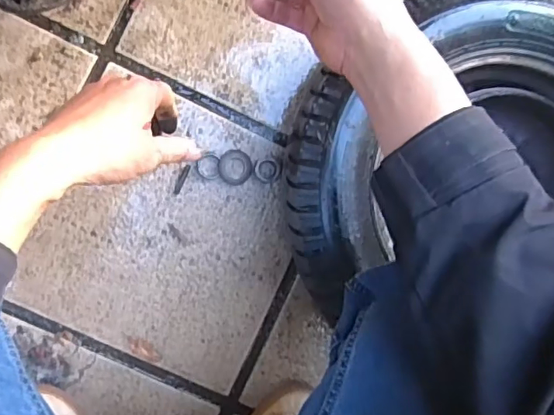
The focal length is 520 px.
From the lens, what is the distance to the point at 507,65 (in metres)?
0.63

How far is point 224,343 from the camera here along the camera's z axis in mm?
669

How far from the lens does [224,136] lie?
65.3cm

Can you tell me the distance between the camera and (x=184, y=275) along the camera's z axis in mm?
653

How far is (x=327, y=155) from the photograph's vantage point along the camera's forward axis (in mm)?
577

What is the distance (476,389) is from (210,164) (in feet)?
1.44

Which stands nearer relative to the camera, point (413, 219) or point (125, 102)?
point (413, 219)

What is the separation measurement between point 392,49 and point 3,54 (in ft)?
1.64

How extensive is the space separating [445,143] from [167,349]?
1.569 ft

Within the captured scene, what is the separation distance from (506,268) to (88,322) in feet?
1.67

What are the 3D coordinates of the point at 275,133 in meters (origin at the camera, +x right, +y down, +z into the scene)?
(-0.006, -0.097, 0.667)

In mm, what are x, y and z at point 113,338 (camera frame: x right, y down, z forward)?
(-204, 160, 643)

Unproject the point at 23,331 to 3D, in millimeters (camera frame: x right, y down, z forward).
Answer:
(-310, 150, 625)

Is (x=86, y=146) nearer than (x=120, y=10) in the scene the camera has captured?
Yes

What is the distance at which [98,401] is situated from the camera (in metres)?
0.64

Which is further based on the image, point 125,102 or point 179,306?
point 179,306

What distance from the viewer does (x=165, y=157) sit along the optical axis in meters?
0.39

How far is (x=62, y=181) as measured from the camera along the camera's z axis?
319 millimetres

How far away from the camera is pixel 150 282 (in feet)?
2.12

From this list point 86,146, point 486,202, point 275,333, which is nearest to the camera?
point 486,202

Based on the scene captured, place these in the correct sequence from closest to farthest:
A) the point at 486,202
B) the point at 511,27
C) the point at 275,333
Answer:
the point at 486,202 → the point at 511,27 → the point at 275,333

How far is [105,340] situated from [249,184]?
0.858 feet

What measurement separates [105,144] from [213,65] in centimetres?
34.0
